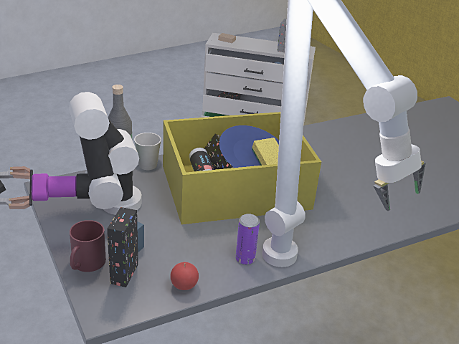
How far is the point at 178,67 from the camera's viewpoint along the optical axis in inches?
181.52

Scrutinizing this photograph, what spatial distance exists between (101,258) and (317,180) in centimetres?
64.8

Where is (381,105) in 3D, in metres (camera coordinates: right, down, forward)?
(0.287, -0.125, 1.178)

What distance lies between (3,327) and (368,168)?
1.551 meters

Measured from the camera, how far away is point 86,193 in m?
1.673

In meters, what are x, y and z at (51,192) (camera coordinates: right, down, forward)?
(-0.473, 0.054, 1.660)

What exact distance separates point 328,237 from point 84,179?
2.275ft

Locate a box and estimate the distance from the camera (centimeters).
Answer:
[122,246], 147.6 centimeters

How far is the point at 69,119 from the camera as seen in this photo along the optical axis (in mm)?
3881

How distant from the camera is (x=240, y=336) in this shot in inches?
99.50

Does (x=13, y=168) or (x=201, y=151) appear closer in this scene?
(x=13, y=168)

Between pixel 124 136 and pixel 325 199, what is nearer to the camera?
pixel 124 136

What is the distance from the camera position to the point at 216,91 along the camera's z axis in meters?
3.663

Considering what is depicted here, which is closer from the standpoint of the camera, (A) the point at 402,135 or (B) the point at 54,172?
(A) the point at 402,135

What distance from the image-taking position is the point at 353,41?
3.977 ft

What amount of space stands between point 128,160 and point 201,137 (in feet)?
1.121

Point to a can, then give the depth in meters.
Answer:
(247, 239), 1.593 meters

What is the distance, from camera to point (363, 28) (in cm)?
475.2

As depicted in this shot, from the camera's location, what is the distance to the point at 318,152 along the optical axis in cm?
214.1
